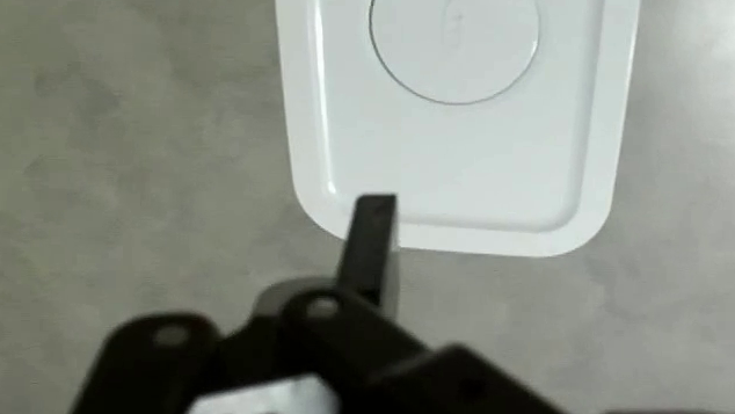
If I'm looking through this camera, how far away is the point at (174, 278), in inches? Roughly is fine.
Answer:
Depth: 22 inches.
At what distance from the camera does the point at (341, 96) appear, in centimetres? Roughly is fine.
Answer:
Roughly 43 centimetres from the viewpoint.
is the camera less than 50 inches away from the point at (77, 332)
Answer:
Yes.
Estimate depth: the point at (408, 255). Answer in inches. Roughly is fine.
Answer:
About 20 inches.
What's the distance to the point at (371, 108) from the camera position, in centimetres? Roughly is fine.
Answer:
43 centimetres, roughly.
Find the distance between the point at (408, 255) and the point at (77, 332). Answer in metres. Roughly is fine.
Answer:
Straight line: 0.24 metres.
